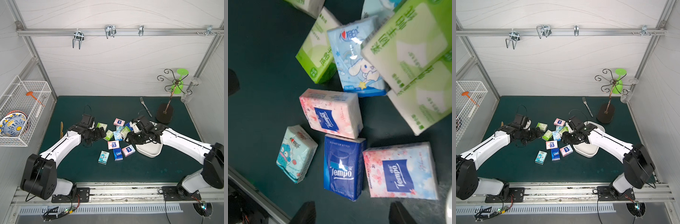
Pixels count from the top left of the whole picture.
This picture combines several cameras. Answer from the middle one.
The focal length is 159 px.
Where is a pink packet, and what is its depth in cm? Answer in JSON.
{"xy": [401, 172], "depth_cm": 17.1}
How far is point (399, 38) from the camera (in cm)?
13.7
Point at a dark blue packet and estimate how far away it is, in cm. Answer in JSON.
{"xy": [343, 167], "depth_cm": 20.3}
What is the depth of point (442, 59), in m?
0.142
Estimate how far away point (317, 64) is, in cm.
21.4
